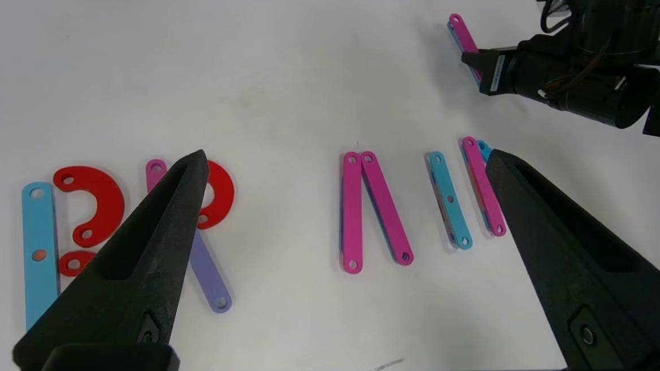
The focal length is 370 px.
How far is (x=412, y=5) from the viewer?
53.0cm

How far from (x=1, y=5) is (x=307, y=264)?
38.3 cm

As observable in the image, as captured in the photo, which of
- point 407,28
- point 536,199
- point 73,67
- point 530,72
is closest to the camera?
point 536,199

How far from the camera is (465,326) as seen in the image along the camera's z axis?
0.393m

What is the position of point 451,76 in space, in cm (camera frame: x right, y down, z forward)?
(16.9, -15.1, 50.7)

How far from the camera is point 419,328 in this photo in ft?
1.231

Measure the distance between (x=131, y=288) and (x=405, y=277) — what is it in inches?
13.63

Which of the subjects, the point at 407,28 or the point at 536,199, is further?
the point at 407,28

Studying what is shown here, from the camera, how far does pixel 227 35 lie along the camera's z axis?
408 millimetres

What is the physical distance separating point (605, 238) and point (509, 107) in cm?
49.6

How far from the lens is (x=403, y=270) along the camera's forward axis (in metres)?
0.390

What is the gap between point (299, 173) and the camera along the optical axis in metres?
0.384

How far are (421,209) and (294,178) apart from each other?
15.0 cm

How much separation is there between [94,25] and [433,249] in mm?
426

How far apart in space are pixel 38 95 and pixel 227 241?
0.216 m

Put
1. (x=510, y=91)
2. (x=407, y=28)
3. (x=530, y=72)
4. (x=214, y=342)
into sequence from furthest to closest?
(x=407, y=28)
(x=510, y=91)
(x=530, y=72)
(x=214, y=342)

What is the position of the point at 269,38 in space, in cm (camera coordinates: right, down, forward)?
(-7.2, -17.3, 42.6)

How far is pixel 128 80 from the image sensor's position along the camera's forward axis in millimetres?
354

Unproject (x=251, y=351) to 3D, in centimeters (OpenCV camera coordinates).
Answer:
(-6.8, 14.3, 31.7)

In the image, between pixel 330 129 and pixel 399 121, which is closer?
pixel 330 129

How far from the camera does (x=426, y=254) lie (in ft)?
1.329

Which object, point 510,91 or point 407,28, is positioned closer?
point 510,91

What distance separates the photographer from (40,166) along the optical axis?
305 millimetres
